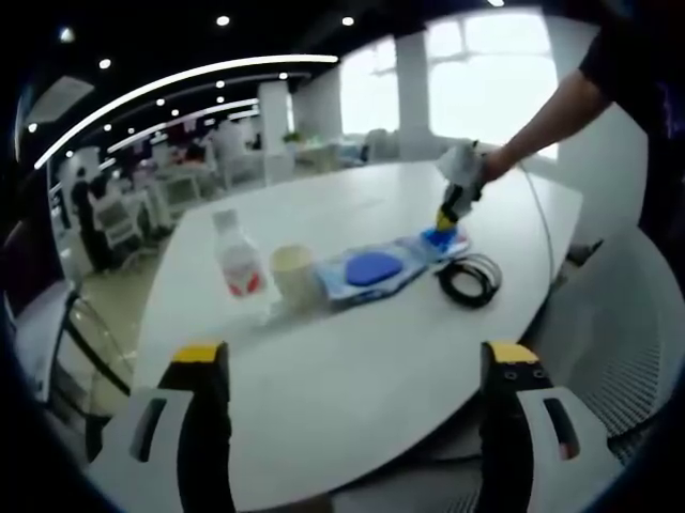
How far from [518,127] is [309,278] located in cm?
261.4

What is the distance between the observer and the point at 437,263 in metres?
0.42

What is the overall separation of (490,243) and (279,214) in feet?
2.04

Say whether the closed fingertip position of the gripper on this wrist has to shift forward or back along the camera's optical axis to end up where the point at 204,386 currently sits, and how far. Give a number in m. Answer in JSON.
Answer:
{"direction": "back", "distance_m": 0.062}

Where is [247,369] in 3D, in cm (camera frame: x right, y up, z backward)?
(-13.4, -15.2, -24.2)

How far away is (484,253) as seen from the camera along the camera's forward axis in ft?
1.45

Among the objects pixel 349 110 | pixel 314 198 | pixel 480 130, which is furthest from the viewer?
pixel 349 110

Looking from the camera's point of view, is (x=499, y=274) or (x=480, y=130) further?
(x=480, y=130)

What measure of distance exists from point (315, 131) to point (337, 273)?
5635 mm

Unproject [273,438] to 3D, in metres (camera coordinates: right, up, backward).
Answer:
(-0.081, -0.195, -0.165)

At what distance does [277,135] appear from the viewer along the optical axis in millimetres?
4915

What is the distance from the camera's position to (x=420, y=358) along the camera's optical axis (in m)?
0.25

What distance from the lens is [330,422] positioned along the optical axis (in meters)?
0.19

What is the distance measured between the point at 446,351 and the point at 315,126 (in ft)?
19.18

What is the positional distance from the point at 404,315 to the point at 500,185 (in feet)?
3.47

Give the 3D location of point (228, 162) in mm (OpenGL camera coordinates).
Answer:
(-1267, 907, -1973)

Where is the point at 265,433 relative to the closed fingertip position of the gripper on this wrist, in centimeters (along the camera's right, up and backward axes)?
(-8.8, -14.2, -4.5)

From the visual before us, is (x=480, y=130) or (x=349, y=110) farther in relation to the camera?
(x=349, y=110)

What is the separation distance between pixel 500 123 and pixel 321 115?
4.08 metres

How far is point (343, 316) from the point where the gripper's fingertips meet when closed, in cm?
20.6

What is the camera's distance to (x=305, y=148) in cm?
320.2

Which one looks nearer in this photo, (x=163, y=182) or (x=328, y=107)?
(x=163, y=182)

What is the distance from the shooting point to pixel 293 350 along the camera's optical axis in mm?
273

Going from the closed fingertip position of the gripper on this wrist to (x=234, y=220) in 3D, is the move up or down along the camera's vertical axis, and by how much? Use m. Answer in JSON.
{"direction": "up", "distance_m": 0.087}

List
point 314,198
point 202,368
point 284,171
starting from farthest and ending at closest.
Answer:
point 284,171
point 314,198
point 202,368

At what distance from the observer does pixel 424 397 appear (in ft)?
0.67

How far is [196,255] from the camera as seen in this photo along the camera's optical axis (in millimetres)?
504
